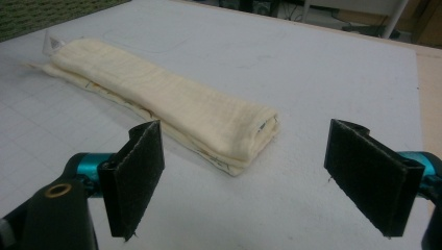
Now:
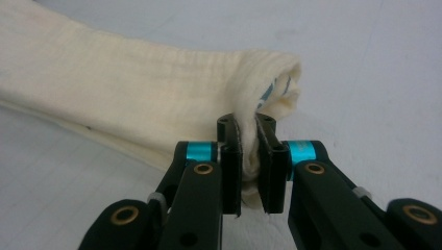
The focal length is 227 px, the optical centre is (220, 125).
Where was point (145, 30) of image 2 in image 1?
[164, 47]
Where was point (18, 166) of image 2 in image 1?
[84, 119]
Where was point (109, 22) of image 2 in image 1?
[136, 40]
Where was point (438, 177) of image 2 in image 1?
hidden
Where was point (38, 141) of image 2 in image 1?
[95, 106]
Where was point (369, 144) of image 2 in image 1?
[310, 114]
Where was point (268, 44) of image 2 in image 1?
[252, 61]
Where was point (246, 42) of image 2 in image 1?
[237, 59]
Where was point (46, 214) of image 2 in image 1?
[110, 143]
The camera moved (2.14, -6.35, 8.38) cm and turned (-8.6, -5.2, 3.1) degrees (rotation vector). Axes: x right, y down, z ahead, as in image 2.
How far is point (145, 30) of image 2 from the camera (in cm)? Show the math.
In image 1: (164, 47)
Lens distortion: small
With the camera's turn undone = (164, 47) rotated by (8.6, 5.2, -3.1) degrees = (177, 11)
Shift in x = 177 - 145 = 32 px
Pixels from centre = 177 - 220 = -43 px
Depth = (focal length × move right - pixels from centre × move ahead) / shift = (227 × 2.14 - (-43) × 8.38) / 32 = (485.78 - (-360.34)) / 32 = 846.12 / 32 = 26.4 cm
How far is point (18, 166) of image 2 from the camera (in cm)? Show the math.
In image 1: (84, 119)
Lens distortion: small
With the camera's turn undone = (84, 119) rotated by (8.6, 5.2, -3.1) degrees = (108, 92)
Shift in x = 108 - 18 = 90 px
Pixels from centre = 108 - 220 = -112 px
Depth = (focal length × move right - pixels from centre × move ahead) / shift = (227 × 2.14 - (-112) × 8.38) / 90 = (485.78 - (-938.56)) / 90 = 1424.34 / 90 = 15.8 cm
